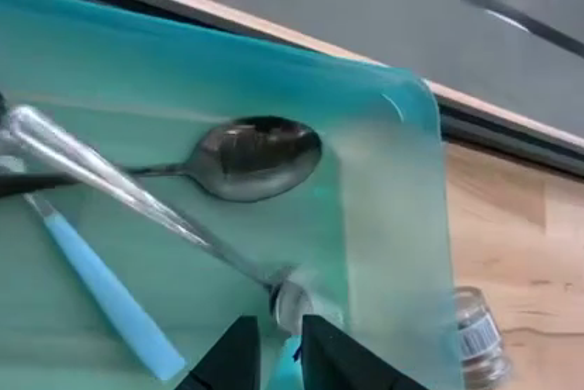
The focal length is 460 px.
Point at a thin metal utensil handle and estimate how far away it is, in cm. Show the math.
Position in the image: (35, 135)
Endpoints: (6, 117), (230, 245)
Apparent span = sqrt((230 - 6)^2 + (245 - 117)^2) = 258 px
Physical span: about 11.5 cm
Depth = focal length * physical span / apparent span = 460 * 11.5 / 258 = 20.5 cm
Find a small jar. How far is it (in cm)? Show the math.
Position in the image: (486, 363)
Endpoints: (460, 341), (499, 336)
Apparent span = sqrt((499 - 460)^2 + (341 - 336)^2) = 39 px
Physical span: about 2.3 cm
Depth = focal length * physical span / apparent span = 460 * 2.3 / 39 = 27.1 cm
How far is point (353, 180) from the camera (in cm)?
27.4
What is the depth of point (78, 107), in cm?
20.5
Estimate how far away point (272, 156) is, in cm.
23.4
